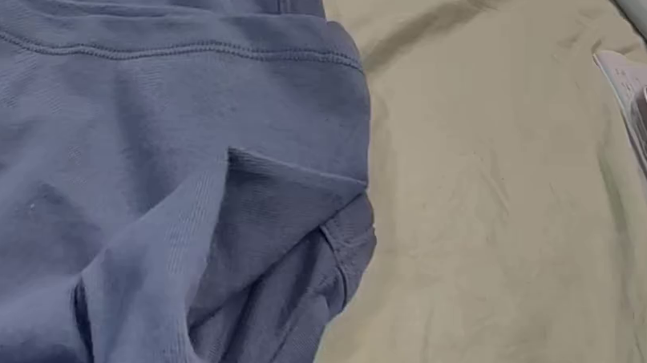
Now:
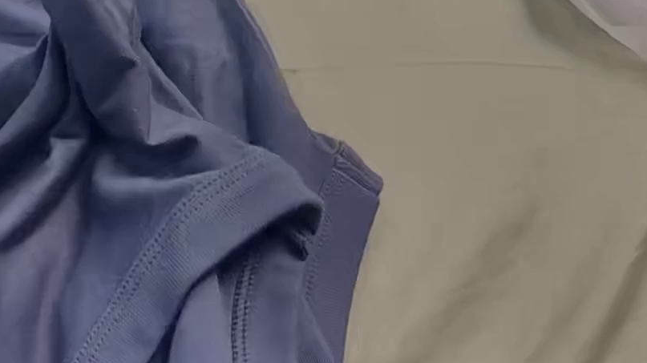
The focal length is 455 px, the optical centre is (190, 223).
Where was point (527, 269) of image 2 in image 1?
out of view
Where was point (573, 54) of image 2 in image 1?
out of view
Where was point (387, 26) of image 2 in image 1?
out of view
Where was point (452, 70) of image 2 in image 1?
out of view
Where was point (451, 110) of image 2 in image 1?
out of view
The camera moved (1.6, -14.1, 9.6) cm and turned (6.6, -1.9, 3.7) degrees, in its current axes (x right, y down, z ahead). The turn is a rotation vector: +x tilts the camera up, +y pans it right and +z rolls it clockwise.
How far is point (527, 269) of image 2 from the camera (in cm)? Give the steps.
In image 1: out of view, so can't triangulate
Depth ≈ 12.1 cm
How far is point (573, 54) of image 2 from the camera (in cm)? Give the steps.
In image 1: out of view, so can't triangulate
Depth ≈ 17.8 cm
